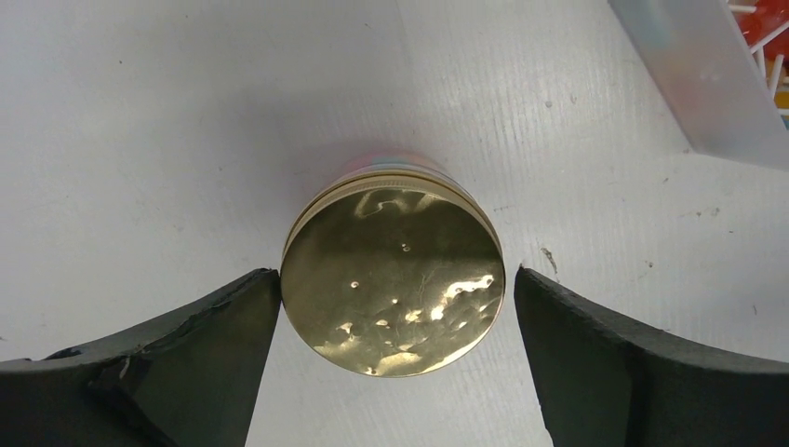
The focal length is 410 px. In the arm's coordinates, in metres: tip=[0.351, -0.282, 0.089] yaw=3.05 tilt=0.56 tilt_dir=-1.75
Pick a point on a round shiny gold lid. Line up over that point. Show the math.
Round shiny gold lid: at (393, 265)
Going straight down, the gripper lands at: (396, 277)
Error right in the image: about -0.002 m
Error up in the image: about 0.008 m
Image right, in the arm's axes = (cos(yaw), sin(yaw)) = (cos(3.05), sin(3.05)) = (-0.996, 0.091)
Image up, in the arm's axes = (-sin(yaw), cos(yaw)) = (-0.091, -0.996)
Move = error right * image right + error up * image up = -0.002 * (-0.996, 0.091) + 0.008 * (-0.091, -0.996) = (0.001, -0.008) m
Target = tip + move = (0.351, -0.282) + (0.001, -0.008) = (0.352, -0.290) m
Length of the move = sqrt(0.001^2 + (-0.008)^2) = 0.008 m
Already lined up (within 0.02 m)? 0.008 < 0.02, so yes
